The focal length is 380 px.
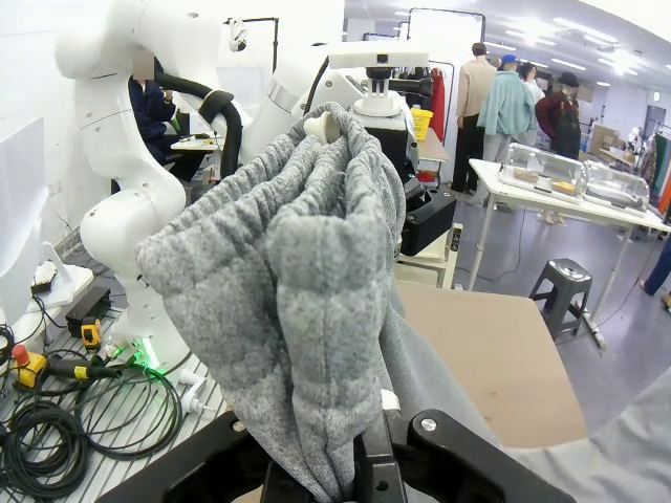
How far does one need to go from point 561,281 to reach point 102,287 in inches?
85.75

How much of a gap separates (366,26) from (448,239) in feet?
15.39

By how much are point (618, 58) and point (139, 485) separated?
21.082 feet

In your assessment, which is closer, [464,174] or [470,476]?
[470,476]

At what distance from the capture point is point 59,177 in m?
2.34

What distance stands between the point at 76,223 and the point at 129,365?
2.71 metres

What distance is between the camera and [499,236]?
3.28m

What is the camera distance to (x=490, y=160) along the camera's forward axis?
11.729 ft

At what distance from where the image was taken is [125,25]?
0.47 metres

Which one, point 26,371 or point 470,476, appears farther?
point 26,371

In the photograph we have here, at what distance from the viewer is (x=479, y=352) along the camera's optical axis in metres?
0.67

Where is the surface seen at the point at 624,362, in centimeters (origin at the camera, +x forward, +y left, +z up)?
(178.9, -176.2, -61.0)

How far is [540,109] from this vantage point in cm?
320.7

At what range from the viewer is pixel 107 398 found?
65.4 centimetres

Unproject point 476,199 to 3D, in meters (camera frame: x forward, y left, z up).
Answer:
(4.078, -1.594, 0.711)

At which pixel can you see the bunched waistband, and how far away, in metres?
[304, 284], 0.069 metres

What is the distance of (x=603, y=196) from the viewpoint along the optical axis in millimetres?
1592

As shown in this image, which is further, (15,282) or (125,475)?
(15,282)
